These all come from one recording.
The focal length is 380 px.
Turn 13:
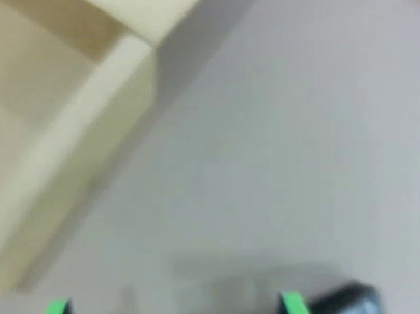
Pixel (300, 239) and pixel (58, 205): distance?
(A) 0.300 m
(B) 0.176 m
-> (B) 0.176 m
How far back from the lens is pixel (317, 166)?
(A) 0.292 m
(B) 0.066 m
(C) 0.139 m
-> (A) 0.292 m
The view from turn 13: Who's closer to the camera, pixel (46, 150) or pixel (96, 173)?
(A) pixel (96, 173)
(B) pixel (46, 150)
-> (B) pixel (46, 150)
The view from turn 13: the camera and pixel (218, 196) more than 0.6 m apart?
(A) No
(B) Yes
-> (A) No
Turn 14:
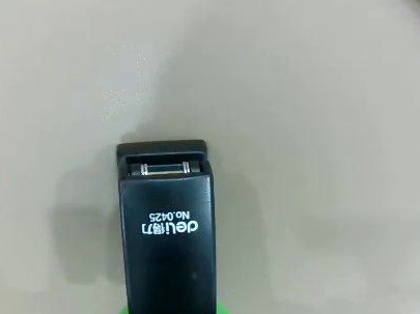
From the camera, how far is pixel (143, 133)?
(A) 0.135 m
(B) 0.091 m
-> (A) 0.135 m
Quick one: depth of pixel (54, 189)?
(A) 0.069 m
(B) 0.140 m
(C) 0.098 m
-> (B) 0.140 m
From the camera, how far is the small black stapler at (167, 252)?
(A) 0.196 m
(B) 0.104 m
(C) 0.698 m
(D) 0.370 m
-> (B) 0.104 m
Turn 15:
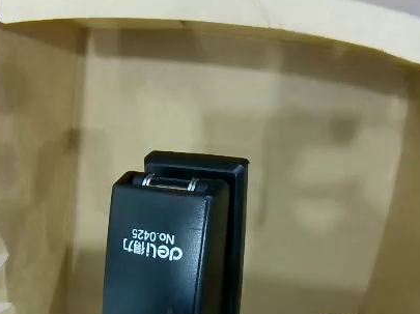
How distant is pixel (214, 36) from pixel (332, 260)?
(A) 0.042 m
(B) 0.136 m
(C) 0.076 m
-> (B) 0.136 m
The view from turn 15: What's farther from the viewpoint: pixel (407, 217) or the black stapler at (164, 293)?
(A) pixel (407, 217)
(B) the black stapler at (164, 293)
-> (A) pixel (407, 217)
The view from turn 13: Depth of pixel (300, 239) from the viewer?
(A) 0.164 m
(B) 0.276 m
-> (B) 0.276 m
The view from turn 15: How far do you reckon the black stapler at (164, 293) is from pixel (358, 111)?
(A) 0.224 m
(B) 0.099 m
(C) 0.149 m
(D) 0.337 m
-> (C) 0.149 m
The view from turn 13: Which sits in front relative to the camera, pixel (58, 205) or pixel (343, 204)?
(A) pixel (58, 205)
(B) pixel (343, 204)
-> (A) pixel (58, 205)
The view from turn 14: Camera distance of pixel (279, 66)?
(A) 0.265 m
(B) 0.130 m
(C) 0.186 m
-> (B) 0.130 m
